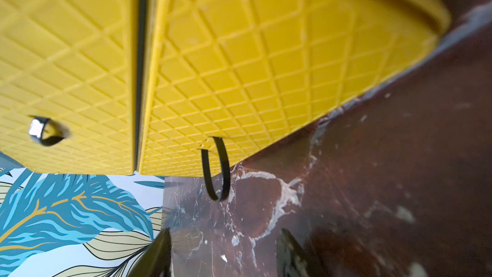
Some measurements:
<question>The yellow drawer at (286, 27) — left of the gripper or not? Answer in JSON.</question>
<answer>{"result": false}</answer>
